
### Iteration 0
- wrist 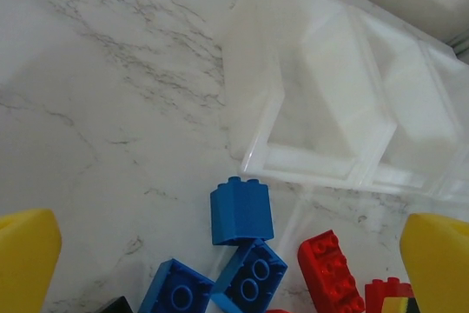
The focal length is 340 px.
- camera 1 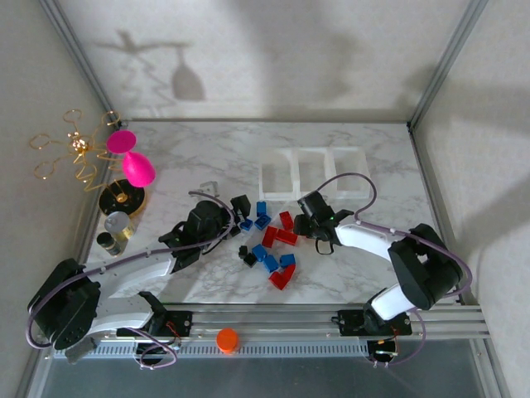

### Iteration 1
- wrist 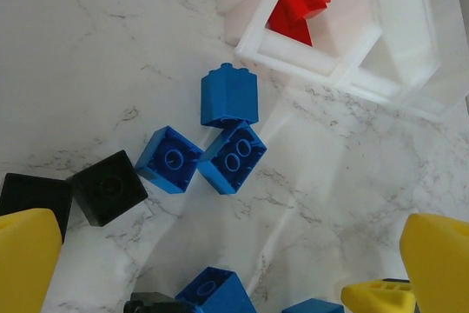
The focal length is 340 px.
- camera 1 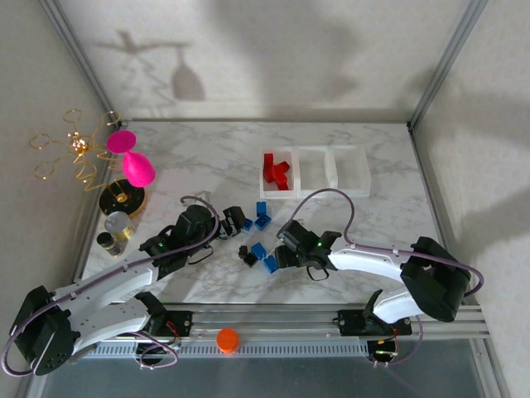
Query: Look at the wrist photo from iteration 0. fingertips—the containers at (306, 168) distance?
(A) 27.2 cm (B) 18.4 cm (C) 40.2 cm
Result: (B) 18.4 cm
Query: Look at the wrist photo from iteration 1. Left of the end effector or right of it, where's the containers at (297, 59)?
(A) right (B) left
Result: (A) right
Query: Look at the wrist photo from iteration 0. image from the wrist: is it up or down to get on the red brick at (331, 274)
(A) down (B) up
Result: (A) down
